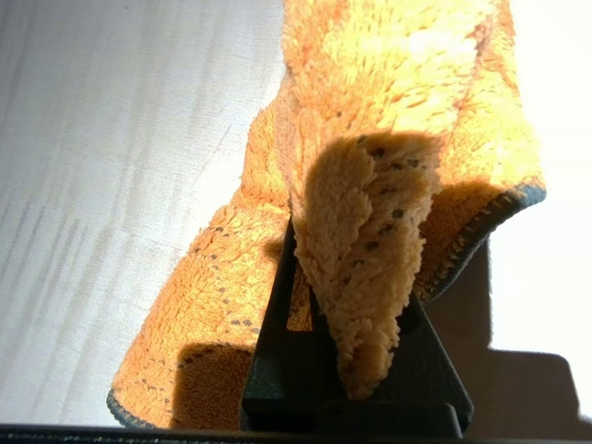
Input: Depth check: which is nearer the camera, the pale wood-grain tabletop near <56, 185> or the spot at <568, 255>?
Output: the spot at <568, 255>
